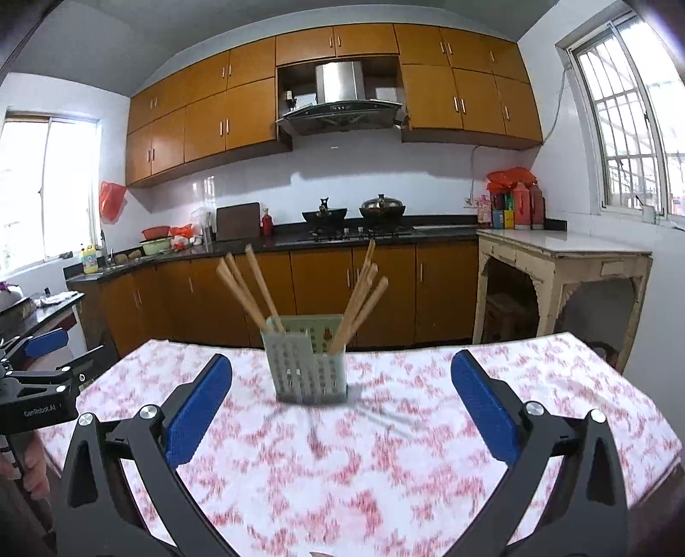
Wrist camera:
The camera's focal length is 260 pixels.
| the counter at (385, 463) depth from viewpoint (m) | 0.29 |
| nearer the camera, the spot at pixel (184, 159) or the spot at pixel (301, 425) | spot at pixel (301, 425) |
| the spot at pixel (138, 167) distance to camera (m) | 1.74 |
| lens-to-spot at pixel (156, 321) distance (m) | 1.69 |
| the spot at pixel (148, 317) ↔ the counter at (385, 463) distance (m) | 2.01 |
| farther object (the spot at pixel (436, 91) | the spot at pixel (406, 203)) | spot at pixel (406, 203) |
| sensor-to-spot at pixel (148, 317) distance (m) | 1.60 |
